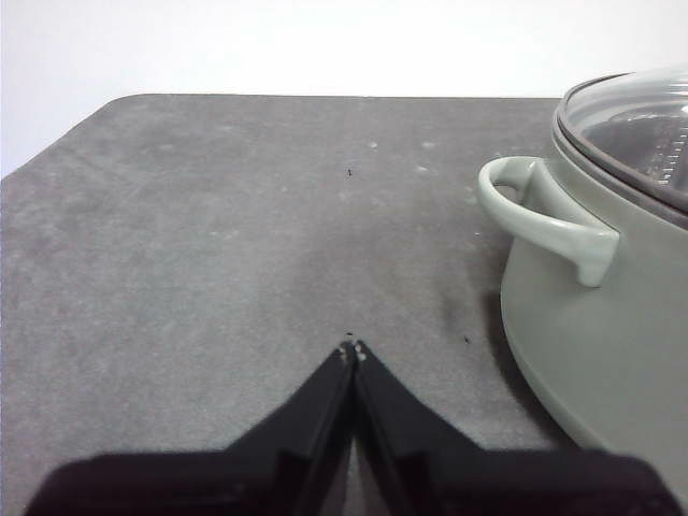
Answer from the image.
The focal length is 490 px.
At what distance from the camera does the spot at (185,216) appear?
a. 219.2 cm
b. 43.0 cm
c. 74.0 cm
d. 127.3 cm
b
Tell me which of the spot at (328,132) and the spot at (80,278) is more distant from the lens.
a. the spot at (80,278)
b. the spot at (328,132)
b
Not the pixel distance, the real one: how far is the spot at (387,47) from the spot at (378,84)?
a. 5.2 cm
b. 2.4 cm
a
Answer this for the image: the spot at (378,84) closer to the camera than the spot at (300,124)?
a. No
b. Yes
a
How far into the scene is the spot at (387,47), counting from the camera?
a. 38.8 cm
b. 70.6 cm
b
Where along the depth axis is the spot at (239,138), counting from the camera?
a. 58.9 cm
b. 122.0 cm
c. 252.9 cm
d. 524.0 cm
a
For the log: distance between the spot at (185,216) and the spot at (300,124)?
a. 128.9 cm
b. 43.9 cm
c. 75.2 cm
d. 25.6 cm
d
